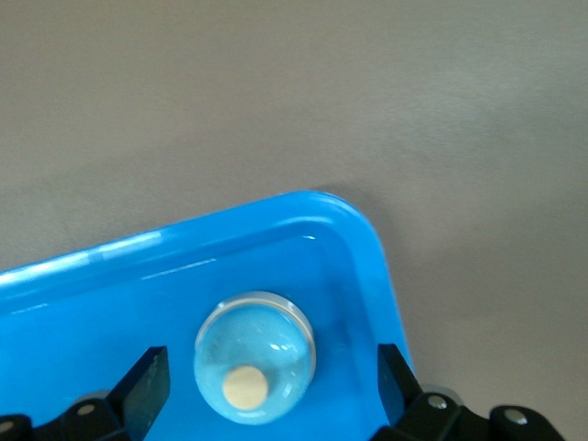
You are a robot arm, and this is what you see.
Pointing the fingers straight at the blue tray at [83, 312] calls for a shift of eleven centimetres to the left and zero centimetres up.
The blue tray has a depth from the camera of twenty centimetres.
